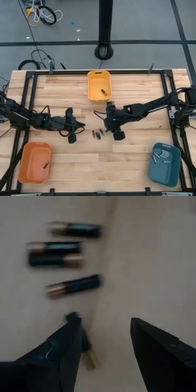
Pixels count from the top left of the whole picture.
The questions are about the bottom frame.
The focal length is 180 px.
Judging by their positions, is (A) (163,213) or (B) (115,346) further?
(A) (163,213)

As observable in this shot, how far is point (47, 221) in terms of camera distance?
0.152 m

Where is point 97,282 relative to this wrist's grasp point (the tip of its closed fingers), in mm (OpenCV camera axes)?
(-5, -28, 28)

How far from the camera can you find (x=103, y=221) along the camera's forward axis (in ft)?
0.522

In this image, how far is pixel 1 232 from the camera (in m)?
0.144

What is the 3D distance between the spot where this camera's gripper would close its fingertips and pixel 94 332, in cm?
2.9

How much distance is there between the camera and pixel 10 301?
0.434ft

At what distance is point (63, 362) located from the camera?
2.44 inches

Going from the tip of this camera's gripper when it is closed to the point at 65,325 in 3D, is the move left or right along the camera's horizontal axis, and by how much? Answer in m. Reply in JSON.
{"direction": "left", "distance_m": 0.021}

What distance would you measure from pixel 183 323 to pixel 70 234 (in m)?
0.118

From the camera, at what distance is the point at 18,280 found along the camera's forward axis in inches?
5.39

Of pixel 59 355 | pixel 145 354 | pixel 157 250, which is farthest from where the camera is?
pixel 157 250

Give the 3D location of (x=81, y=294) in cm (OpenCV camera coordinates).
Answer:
(-1.3, 0.0, 14.1)

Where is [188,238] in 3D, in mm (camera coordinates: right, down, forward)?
(83, -51, 167)

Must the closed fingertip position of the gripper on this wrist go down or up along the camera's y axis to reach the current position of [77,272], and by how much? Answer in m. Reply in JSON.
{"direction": "up", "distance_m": 0.037}

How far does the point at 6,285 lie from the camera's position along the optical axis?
0.135 metres

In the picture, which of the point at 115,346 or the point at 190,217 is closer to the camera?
the point at 115,346

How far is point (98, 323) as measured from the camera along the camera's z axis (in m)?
0.138

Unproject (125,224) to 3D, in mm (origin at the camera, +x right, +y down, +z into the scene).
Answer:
(25, -63, 162)

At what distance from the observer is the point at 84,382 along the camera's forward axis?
0.417 feet

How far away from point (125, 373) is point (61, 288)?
80mm

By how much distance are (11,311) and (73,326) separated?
0.068m

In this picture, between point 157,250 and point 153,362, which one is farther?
point 157,250

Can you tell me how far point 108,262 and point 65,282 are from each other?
41 mm

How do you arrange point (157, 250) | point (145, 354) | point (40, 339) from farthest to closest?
point (157, 250) > point (40, 339) > point (145, 354)

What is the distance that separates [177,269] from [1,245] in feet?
0.492

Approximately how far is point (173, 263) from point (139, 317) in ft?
0.191
